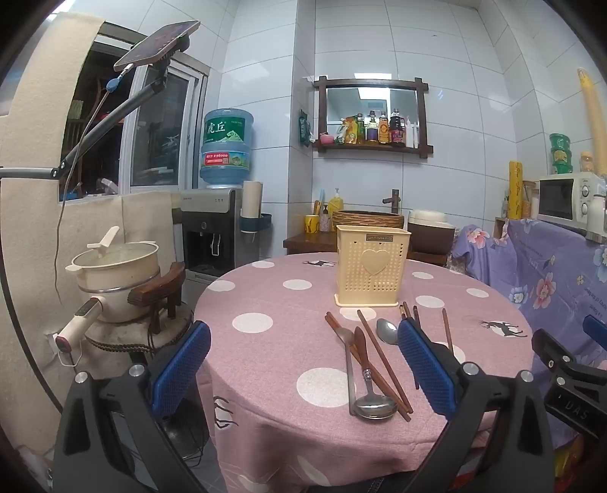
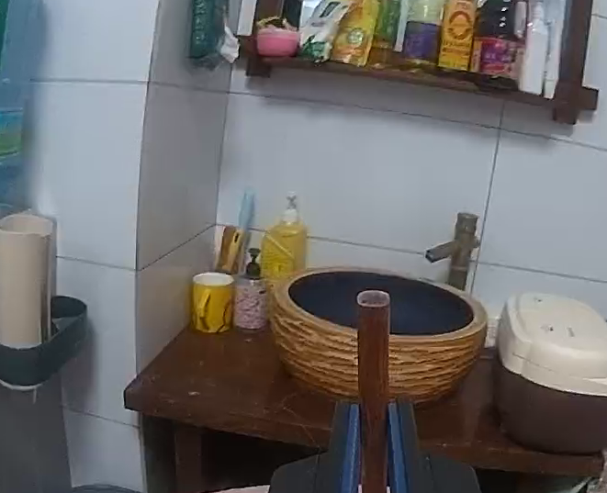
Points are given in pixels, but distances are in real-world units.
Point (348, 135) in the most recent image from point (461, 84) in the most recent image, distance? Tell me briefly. Somewhere around 0.271 m.
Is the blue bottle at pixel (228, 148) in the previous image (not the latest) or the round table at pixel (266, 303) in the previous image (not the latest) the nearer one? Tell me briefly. That would be the round table.
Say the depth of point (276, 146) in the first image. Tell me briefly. 1.118 m, roughly.
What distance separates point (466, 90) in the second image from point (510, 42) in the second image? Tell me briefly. Straight line: 0.130 m.
